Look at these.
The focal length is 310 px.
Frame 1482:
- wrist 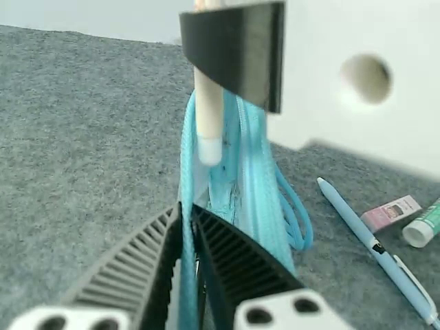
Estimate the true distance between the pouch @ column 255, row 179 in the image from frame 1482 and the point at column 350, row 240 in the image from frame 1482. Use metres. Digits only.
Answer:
0.218
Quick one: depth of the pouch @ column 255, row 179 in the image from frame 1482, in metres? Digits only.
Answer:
0.138
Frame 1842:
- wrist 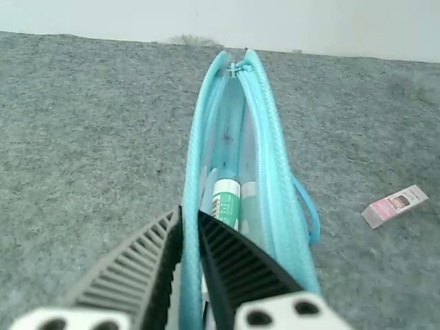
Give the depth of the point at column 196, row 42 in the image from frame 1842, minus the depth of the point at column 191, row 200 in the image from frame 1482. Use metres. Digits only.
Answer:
0.447
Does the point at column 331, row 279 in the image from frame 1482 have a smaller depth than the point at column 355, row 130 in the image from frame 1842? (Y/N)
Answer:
Y
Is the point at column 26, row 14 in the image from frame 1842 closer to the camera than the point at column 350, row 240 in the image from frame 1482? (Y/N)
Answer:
N
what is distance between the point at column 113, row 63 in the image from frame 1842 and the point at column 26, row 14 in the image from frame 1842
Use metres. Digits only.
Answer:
0.202
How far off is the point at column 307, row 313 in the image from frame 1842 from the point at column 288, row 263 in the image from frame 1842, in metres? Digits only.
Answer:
0.041
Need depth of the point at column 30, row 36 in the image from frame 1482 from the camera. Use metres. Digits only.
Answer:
0.526
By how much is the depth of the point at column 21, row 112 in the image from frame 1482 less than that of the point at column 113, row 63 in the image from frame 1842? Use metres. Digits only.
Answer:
0.096
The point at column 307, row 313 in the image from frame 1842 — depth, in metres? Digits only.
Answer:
0.077
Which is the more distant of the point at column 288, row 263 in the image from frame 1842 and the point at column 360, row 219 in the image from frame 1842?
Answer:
point at column 360, row 219 in the image from frame 1842
